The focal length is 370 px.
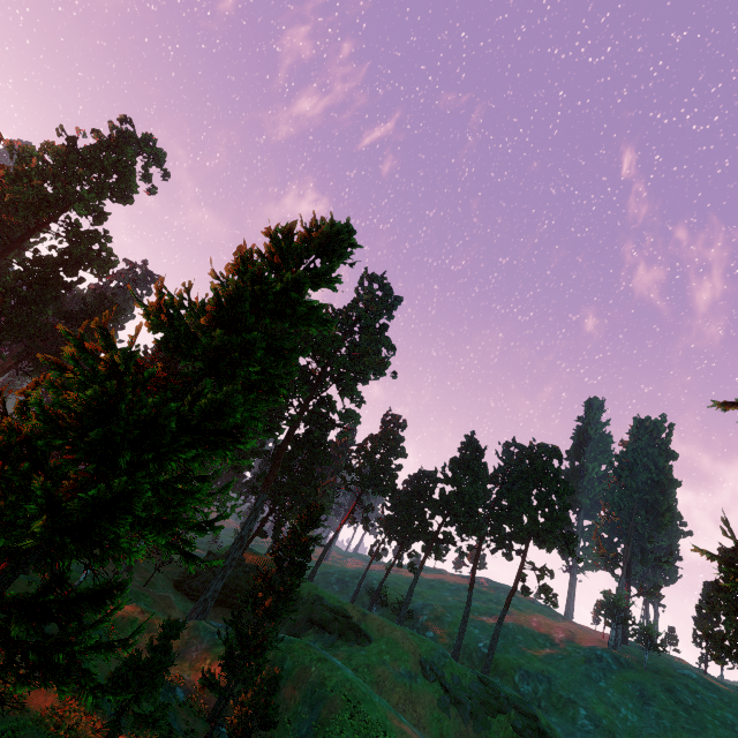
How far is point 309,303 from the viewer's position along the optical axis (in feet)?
41.4

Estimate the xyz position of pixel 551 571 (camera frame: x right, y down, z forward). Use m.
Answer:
(28.57, 31.64, 57.69)

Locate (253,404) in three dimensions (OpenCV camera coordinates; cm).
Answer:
(-411, 125, 1308)

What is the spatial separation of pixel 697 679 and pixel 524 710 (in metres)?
43.9

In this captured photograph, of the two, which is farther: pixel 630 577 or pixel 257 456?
pixel 630 577

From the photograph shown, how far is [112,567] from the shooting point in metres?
42.9

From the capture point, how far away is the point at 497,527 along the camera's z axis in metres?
60.2

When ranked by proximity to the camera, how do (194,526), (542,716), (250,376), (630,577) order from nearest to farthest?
1. (194,526)
2. (250,376)
3. (542,716)
4. (630,577)

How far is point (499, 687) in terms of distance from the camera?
136ft

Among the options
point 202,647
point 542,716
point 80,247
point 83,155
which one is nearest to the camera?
point 202,647

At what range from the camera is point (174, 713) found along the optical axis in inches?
985

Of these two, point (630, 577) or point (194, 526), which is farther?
point (630, 577)

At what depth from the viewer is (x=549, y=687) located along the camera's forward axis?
50.6 meters

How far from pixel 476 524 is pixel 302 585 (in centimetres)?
2624

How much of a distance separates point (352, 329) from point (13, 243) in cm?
4964

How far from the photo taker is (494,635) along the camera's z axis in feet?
171

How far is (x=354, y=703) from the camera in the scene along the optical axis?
97.9 feet

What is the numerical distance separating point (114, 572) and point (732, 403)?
62350 mm

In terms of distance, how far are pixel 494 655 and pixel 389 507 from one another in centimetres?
2629

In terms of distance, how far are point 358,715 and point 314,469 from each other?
2877 centimetres

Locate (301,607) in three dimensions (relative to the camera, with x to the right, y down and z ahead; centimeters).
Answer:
(-854, 3013, 4669)

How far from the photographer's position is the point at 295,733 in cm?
2798

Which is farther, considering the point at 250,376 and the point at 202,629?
the point at 202,629
